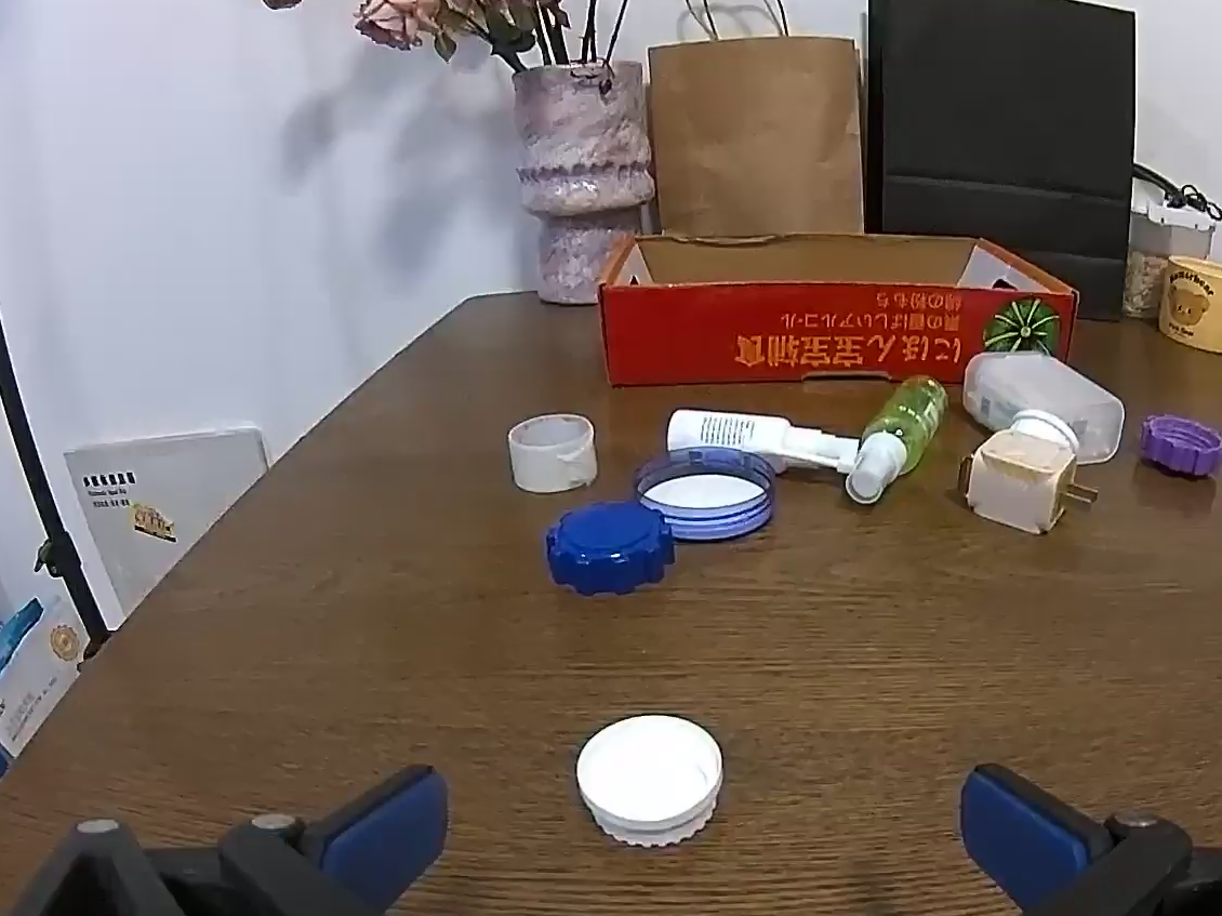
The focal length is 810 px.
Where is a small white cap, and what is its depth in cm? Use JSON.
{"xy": [647, 770], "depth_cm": 22.3}
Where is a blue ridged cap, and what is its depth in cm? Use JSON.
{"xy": [616, 546], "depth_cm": 32.4}
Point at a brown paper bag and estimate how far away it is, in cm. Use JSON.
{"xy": [755, 121], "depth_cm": 69.4}
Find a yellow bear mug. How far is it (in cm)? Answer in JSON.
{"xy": [1206, 297], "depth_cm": 62.3}
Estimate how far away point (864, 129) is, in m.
0.714
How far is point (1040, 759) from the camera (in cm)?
24.0
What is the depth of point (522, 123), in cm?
66.3
